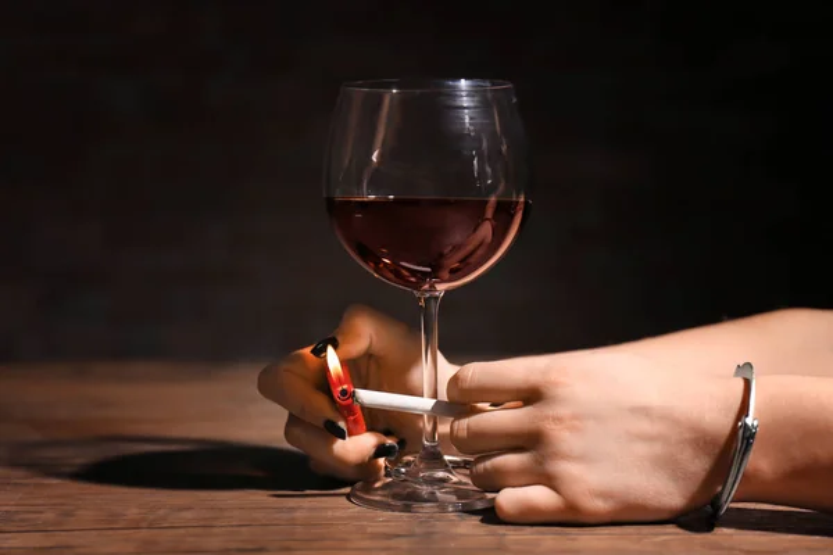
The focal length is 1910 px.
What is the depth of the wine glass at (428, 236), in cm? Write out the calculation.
Endpoints: (425, 81), (425, 511)
Physical size: about 20.9 cm
Apparent size = 511 - 81 = 430 px
Distance from the camera = focal length * physical size / apparent size = 1910 * 20.9 / 430 = 92.8 cm
